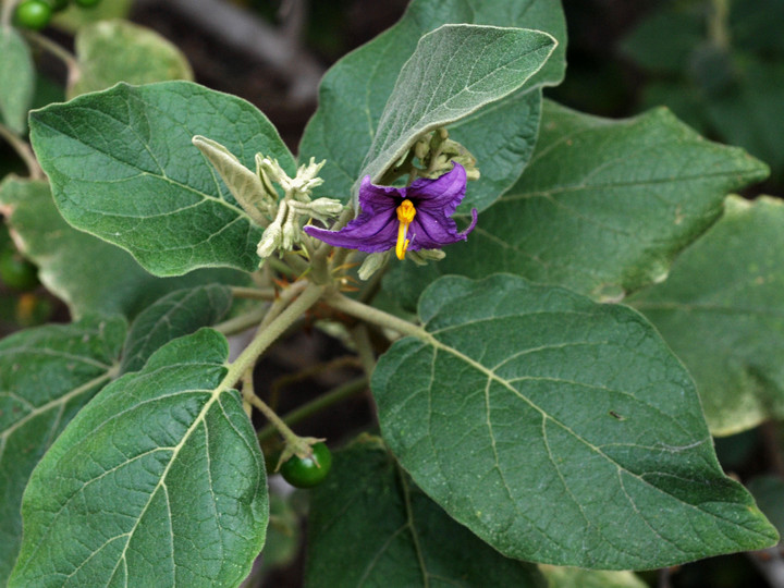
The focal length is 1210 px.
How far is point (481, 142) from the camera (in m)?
0.303
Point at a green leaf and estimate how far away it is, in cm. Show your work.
Position in the image: (558, 431)
Edges: (401, 340), (763, 546)
Apparent size = √((763 − 401)² + (546 − 340)²) = 417 px
Actual size ≈ 9.2 cm
Depth = focal length × actual size / apparent size = 1210 × 9.2 / 417 = 26.7 cm
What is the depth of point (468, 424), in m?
0.271
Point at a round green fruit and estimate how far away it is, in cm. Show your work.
Position in the image: (308, 467)
Edges: (285, 480), (331, 454)
Apparent size = √((331 − 285)² + (480 − 454)²) = 53 px
Actual size ≈ 1.3 cm
Depth = focal length × actual size / apparent size = 1210 × 1.3 / 53 = 29.7 cm
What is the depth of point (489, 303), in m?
0.289
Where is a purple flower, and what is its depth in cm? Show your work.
Position in the image: (403, 216)
Edges: (307, 233), (475, 209)
Apparent size = √((475 − 307)² + (233 − 209)²) = 170 px
Actual size ≈ 3.5 cm
Depth = focal length × actual size / apparent size = 1210 × 3.5 / 170 = 24.9 cm
